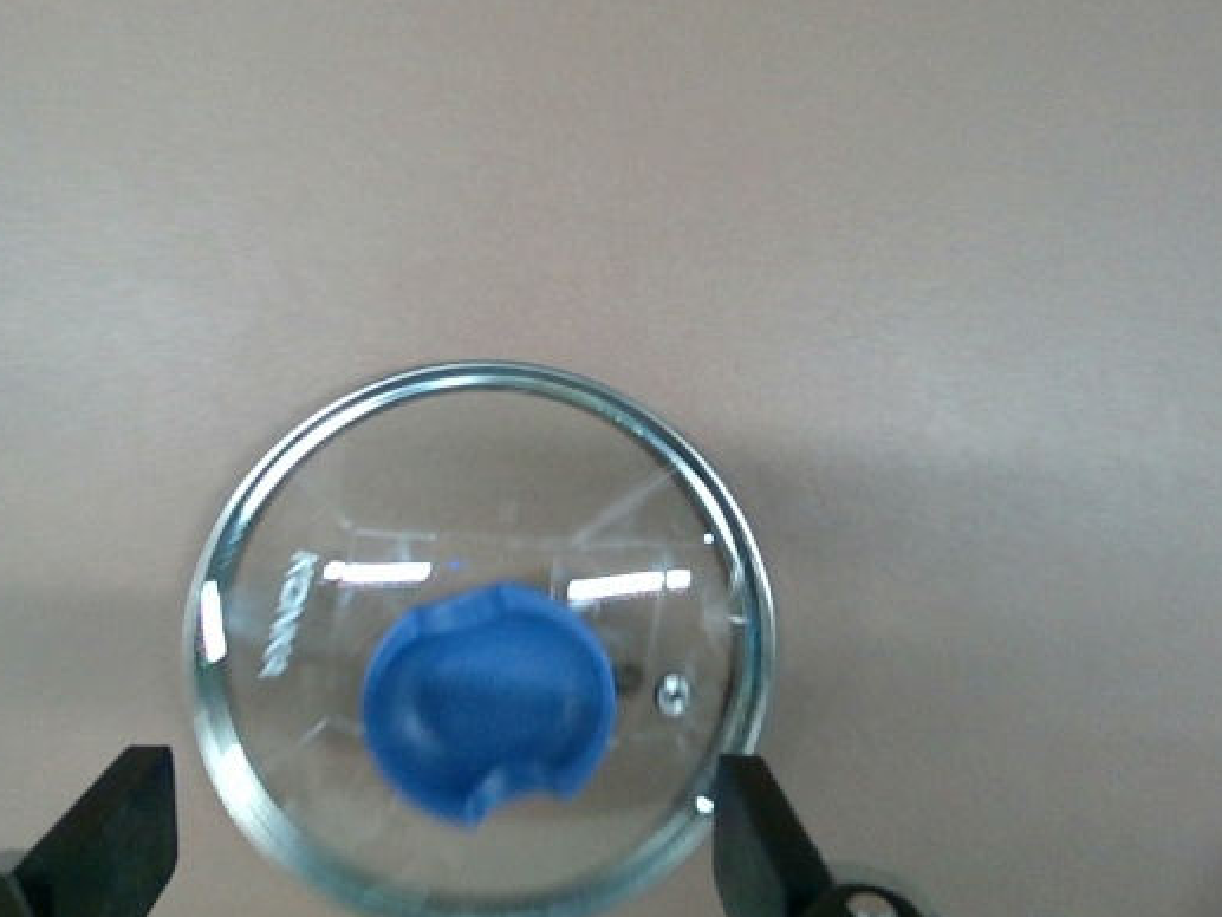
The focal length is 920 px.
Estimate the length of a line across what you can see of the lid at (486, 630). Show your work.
True size ≈ 17.3 cm
Opposite edges: (350, 904), (606, 391)
Size in the image = √((606 - 350)² + (904 - 391)²) = 573 px
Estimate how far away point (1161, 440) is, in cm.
28.6
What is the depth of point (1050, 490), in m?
0.285
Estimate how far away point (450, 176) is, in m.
0.268
